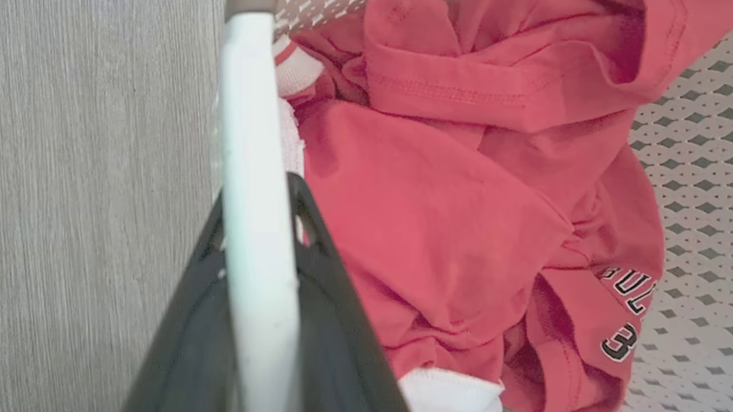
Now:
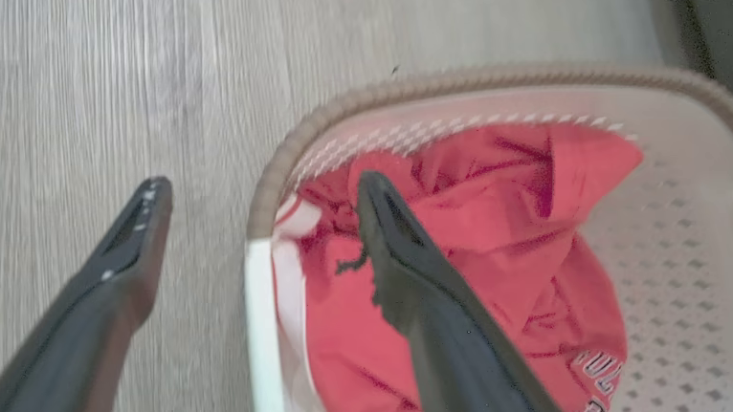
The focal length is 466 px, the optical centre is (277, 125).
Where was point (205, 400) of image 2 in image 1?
[128, 83]
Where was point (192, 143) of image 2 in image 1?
out of view
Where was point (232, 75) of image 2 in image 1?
out of view
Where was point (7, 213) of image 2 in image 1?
out of view
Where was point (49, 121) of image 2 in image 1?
out of view
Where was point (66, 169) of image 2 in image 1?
out of view
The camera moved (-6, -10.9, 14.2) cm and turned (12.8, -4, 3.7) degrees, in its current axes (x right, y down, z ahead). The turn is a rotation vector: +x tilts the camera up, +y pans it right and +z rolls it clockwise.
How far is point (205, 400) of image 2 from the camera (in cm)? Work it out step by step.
Same point in image 1: (128, 83)
Lens distortion: small
Corrected for the turn = (128, 83) rotated by (-12.8, 4, -3.7) degrees = (163, 196)
Shift in y = 196 - 400 = -204 px
Pixels from centre = 196 - 125 = 71 px
Depth = (focal length * move down - pixels from centre * move ahead) / shift = (466 * (-10.9) - 71 * 14.2) / (-204) = (-5079.4 - 1008.2) / (-204) = -6087.6 / (-204) = 29.8 cm
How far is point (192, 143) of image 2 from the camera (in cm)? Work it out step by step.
Same point in image 1: out of view, so can't triangulate
Estimated depth ~ 32.8 cm
